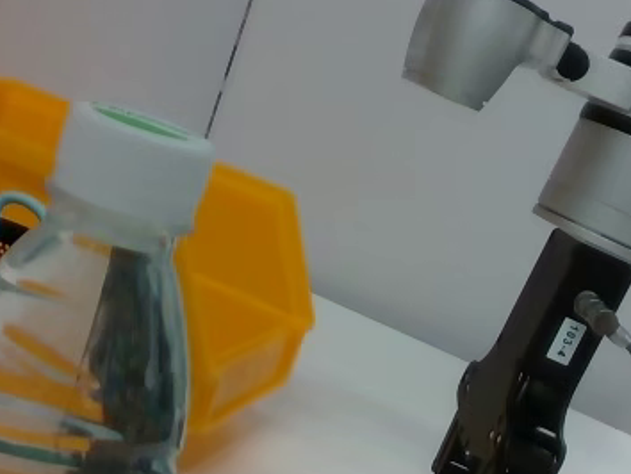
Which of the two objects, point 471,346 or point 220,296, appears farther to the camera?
point 471,346

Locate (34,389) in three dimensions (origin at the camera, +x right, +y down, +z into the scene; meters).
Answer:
(-0.055, 0.030, 0.212)

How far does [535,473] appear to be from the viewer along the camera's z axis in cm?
42.0

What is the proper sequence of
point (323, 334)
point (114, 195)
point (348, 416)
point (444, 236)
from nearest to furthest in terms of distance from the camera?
point (114, 195)
point (348, 416)
point (323, 334)
point (444, 236)

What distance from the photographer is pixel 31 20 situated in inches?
25.56

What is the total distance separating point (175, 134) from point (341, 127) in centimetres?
68.6

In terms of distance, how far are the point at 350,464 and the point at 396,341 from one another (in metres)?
0.270

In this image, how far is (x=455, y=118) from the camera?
875mm

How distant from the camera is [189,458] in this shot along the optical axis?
1.654 ft

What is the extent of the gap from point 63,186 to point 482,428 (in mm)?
265

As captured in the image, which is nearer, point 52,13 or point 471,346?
point 52,13

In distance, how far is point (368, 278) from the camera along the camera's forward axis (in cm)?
90.8

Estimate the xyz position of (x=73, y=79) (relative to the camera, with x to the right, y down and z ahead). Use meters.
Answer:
(-0.159, -0.104, 0.715)

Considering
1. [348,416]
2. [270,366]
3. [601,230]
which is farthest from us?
[348,416]

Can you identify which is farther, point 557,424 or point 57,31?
point 57,31

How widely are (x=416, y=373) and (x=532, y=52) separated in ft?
1.299

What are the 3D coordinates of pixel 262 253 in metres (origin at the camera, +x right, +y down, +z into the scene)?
(-0.027, 0.009, 0.562)

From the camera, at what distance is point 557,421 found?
16.73 inches

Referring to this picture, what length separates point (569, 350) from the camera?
422 millimetres

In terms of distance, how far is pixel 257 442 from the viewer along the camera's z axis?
0.550m

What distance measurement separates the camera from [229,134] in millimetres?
930

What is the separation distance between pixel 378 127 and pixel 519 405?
49.6 cm

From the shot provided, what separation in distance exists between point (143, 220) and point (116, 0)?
1.781ft
